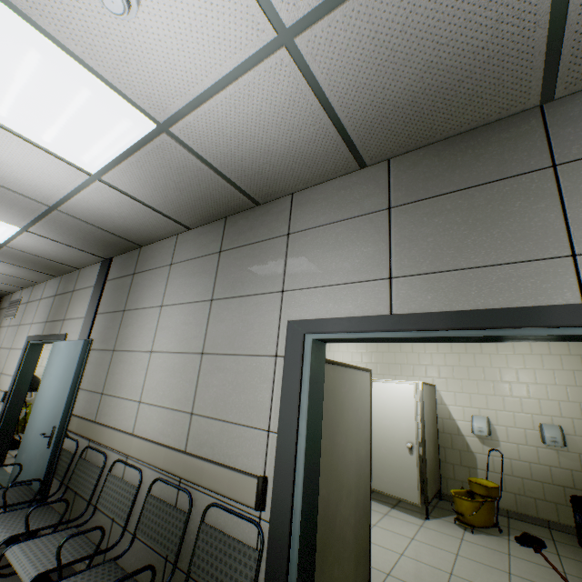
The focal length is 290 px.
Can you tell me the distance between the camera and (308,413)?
1831 mm

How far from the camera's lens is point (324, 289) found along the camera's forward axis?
6.61 feet

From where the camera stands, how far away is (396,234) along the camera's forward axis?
1832mm

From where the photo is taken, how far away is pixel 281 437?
72.6 inches

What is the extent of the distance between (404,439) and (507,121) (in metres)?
4.62

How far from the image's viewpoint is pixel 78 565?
2627 mm

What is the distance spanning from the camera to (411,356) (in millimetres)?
6246

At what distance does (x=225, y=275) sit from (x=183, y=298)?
2.01 feet

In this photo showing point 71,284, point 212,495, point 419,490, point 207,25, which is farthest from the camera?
point 71,284

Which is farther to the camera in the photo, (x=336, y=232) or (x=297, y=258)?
(x=297, y=258)

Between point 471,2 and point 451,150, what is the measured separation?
2.39ft

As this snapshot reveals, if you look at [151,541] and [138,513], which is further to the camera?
[138,513]

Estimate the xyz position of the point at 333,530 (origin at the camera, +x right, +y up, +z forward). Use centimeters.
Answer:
(31, -175, 212)

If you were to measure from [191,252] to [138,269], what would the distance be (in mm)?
1063

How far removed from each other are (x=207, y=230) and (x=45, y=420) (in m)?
3.14

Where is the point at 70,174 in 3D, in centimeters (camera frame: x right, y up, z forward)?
(-187, 99, 246)

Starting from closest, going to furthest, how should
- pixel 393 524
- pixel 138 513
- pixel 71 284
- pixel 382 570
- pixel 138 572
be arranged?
pixel 138 572
pixel 138 513
pixel 382 570
pixel 393 524
pixel 71 284

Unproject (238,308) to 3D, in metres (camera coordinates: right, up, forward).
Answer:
(-0.44, -0.15, 2.45)

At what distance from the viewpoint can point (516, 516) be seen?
4641 millimetres

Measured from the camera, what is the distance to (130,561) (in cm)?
230

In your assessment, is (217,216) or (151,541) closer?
(151,541)

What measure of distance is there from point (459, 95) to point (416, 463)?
4875mm

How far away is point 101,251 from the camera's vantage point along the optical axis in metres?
4.07
